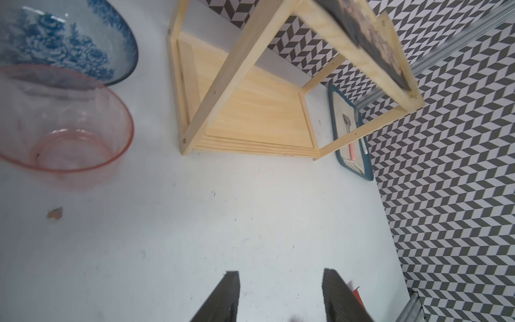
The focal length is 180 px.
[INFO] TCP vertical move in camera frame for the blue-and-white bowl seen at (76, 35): up
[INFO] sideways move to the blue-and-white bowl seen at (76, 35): left 20.6 centimeters
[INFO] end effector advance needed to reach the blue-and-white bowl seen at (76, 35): 16.8 centimeters
